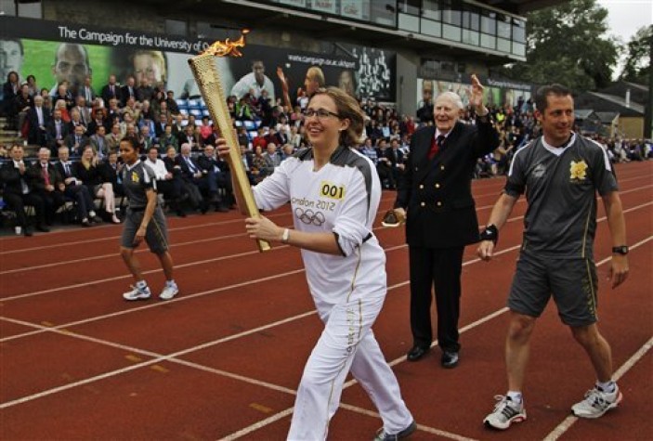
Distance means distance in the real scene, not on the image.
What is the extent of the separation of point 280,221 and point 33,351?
29.0 feet

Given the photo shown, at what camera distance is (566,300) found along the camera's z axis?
410 centimetres

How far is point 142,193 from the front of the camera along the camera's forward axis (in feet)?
24.7

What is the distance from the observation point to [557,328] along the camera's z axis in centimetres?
633

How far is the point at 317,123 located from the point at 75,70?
16.3 m

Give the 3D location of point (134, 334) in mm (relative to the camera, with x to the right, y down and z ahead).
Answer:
(-1746, 1038, 6352)

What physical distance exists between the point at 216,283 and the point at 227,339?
2.45 meters

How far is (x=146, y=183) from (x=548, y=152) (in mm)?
4619

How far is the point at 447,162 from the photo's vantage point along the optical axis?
5.31 m

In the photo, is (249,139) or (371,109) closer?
(249,139)

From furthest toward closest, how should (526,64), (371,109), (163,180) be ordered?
(526,64) > (371,109) > (163,180)

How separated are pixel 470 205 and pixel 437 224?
33 cm

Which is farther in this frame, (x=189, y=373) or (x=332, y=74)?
(x=332, y=74)

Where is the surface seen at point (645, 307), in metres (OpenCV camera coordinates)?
(3.25, 0.89, 7.13)

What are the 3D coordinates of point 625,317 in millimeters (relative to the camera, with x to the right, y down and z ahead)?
(2875, 938, 6723)

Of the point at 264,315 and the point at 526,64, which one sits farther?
the point at 526,64

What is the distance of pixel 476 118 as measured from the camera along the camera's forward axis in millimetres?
4996

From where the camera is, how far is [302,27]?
103 ft

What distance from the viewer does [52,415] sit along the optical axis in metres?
4.52

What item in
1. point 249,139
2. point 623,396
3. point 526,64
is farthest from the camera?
point 526,64

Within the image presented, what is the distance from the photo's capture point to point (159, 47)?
20.4 m

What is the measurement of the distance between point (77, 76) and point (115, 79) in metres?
1.05

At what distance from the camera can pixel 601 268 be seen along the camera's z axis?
9.13 metres
